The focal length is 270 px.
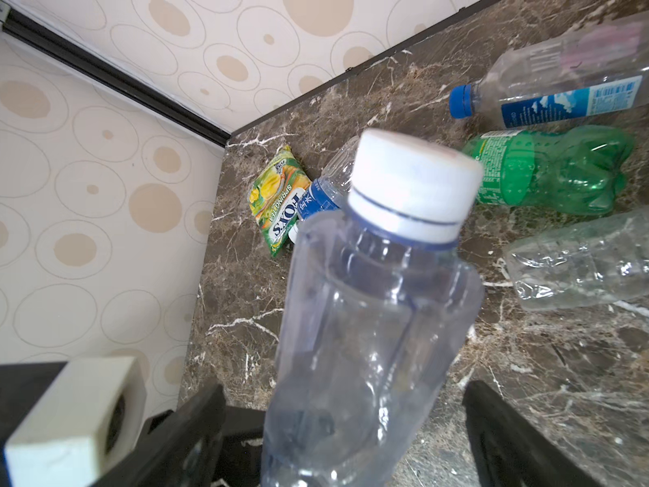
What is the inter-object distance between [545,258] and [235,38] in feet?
1.79

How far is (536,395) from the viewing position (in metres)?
0.22

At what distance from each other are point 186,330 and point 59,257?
27.6 centimetres

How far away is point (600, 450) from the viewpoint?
187 mm

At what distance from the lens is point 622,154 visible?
17.1cm

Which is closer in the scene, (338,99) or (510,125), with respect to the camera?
(510,125)

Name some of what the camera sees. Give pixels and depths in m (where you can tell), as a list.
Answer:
- green Sprite bottle (554, 168): 0.190 m
- white cap (415, 186)
- blue-labelled bottle (326, 190): 0.350 m

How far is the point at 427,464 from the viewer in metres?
0.26

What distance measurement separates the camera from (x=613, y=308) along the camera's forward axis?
0.20 meters

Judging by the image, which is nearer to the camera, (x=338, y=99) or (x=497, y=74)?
(x=497, y=74)

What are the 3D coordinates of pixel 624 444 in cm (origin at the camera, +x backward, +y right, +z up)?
(-18.0, 21.6, -13.6)

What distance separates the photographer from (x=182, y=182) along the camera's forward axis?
695 mm

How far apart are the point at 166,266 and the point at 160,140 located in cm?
27.4

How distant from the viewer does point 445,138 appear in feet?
1.05

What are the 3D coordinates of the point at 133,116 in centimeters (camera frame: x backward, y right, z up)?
(-62.5, -41.4, 26.0)

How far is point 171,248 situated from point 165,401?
1.059 feet

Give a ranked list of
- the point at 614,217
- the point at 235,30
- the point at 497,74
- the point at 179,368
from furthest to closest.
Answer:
the point at 179,368, the point at 235,30, the point at 497,74, the point at 614,217

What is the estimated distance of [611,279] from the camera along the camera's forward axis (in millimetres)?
171
